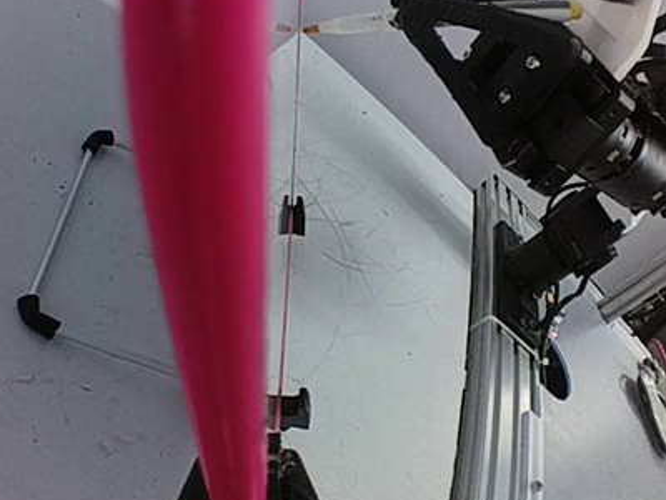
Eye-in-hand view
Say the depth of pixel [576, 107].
That's 0.238 m.

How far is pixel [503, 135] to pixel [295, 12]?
I get 0.564 m.

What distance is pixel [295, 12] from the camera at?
Somewhere near 0.732 m.

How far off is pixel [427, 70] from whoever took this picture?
Maybe 0.727 m.

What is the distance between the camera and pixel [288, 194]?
I'd say 0.474 m.

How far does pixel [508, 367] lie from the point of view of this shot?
That's 0.545 m.

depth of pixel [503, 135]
Roughly 0.256 m.

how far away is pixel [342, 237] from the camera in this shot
0.492 m from the camera.

